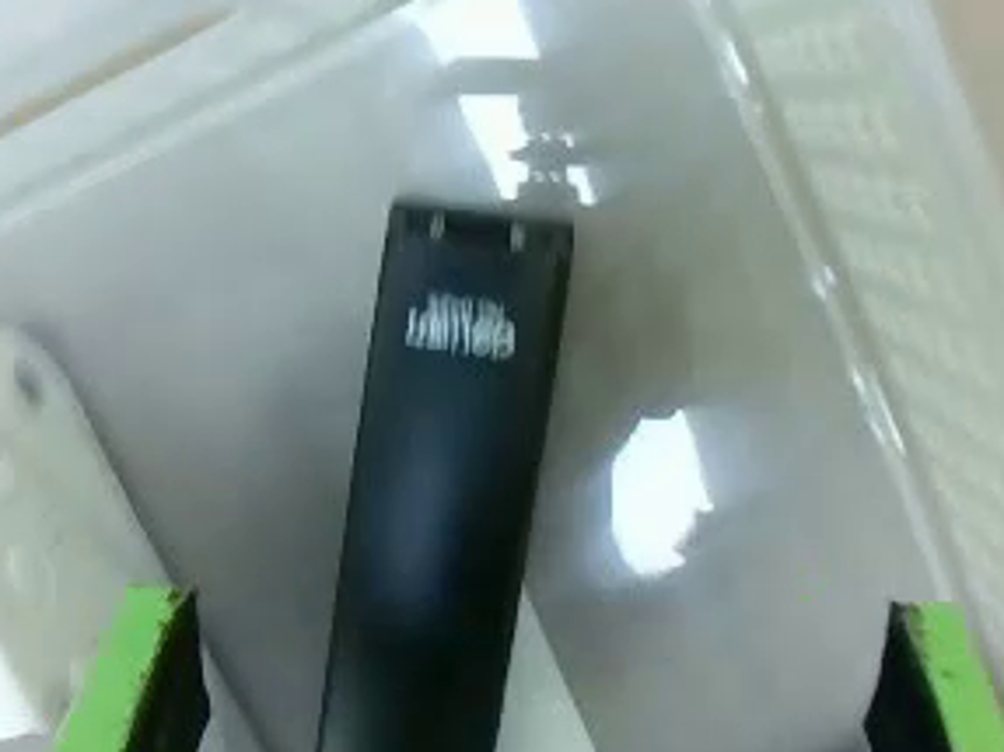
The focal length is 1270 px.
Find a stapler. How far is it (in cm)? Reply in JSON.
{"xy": [442, 543], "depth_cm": 19.2}
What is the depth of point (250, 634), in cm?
24.3
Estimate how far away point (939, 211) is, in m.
0.161
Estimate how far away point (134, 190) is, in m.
0.231
